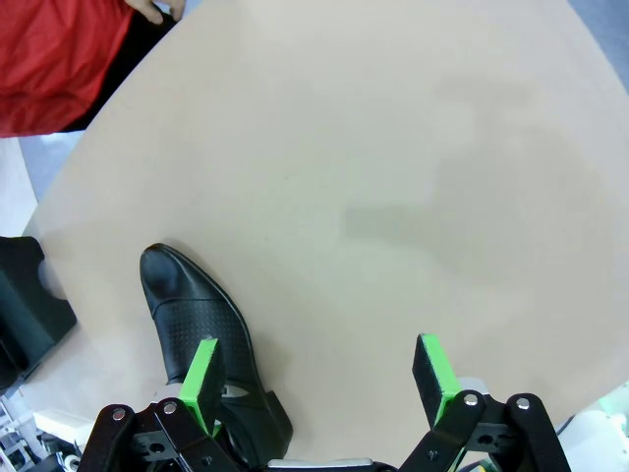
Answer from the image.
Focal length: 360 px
**Question:** Please tell me the depth of the beige table located at [393, 176] as seen from the camera. [centimeters] Digits only.
**Answer:** 29.7

**Question:** Depth reading at point [197, 203]? [centimeters] Digits only.
**Answer:** 35.6

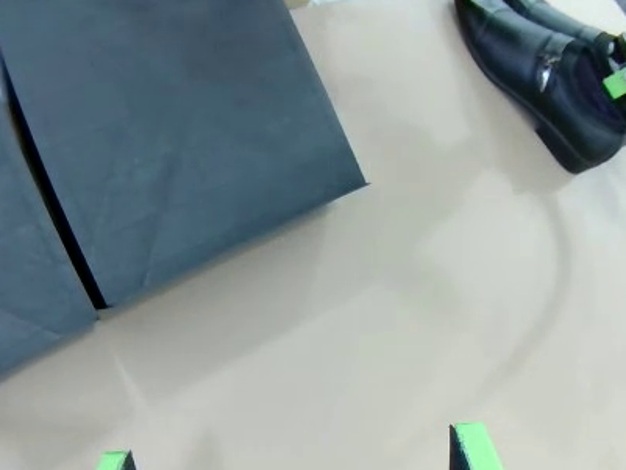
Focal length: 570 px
**Question:** Please tell me the depth of the stand located at [160, 111] as seen from the camera. [centimeters] Digits only.
**Answer:** 36.5

**Question:** Depth reading at point [364, 350]? [centimeters] Digits only.
**Answer:** 44.7

